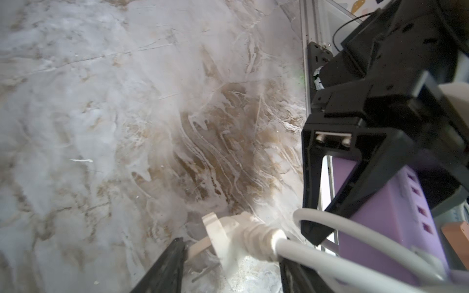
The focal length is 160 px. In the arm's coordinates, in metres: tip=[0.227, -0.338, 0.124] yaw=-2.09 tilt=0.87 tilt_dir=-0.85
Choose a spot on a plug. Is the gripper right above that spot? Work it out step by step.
Plug: pixel (228, 235)
Going straight down, the gripper lands at: (231, 245)
Gap right in the picture ≈ -0.002 m
Gap up in the picture ≈ 0.005 m
Picture right, in the arm's axes = (cos(yaw), sin(yaw)) = (cos(-2.09), sin(-2.09)) = (-0.496, -0.868)
Picture up, in the arm's axes = (-sin(yaw), cos(yaw)) = (0.868, -0.496)
Move = gap right · picture right + gap up · picture up = -0.002 · (-0.496, -0.868) + 0.005 · (0.868, -0.496) = (0.005, -0.001) m
Target = tip + move = (0.227, -0.338) + (0.005, -0.001) = (0.232, -0.339) m
Distance to move = √(0.005² + (-0.001)²) = 0.005 m
Lined up (within 0.02 m)? 0.005 < 0.02, so yes
